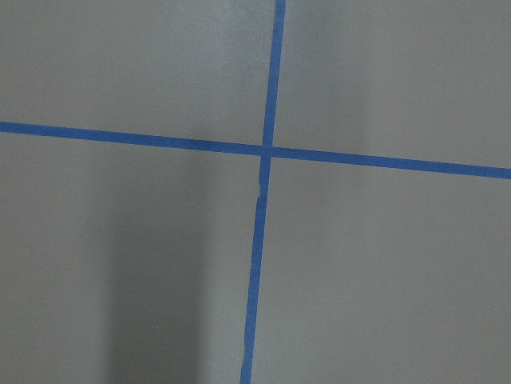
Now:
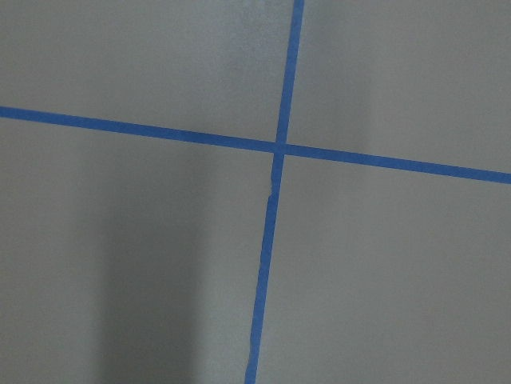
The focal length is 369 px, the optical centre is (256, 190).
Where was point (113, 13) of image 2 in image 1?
[103, 28]
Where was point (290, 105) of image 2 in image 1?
[275, 109]
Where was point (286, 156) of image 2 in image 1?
[273, 158]
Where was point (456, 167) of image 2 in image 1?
[440, 163]
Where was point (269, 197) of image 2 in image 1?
[258, 199]
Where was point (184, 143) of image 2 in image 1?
[173, 150]
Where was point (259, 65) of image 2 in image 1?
[243, 72]
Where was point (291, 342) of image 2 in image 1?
[284, 340]
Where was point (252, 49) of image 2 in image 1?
[236, 57]
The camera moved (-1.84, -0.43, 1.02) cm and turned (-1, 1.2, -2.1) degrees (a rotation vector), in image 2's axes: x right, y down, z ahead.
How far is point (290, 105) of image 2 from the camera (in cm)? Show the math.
Match in image 1: (275, 109)
Lens distortion: small
Corrected for the turn = (275, 109) rotated by (1, -1.2, 2.1) degrees = (270, 103)
Shift in x = 270 - 290 = -20 px
Pixels from centre = 270 - 256 = 14 px
Depth = (focal length · move right - pixels from centre · move ahead) / shift = (369 · (-1.84) - 14 · 1.02) / (-20) = (-678.96 - 14.28) / (-20) = -693.24 / (-20) = 34.7 cm
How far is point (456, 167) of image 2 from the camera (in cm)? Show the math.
Match in image 1: (440, 163)
Lens distortion: small
Corrected for the turn = (440, 163) rotated by (1, -1.2, 2.1) degrees = (432, 163)
Shift in x = 432 - 456 = -24 px
Pixels from centre = 432 - 256 = 176 px
Depth = (focal length · move right - pixels from centre · move ahead) / shift = (369 · (-1.84) - 176 · 1.02) / (-24) = (-678.96 - 179.52) / (-24) = -858.48 / (-24) = 35.8 cm
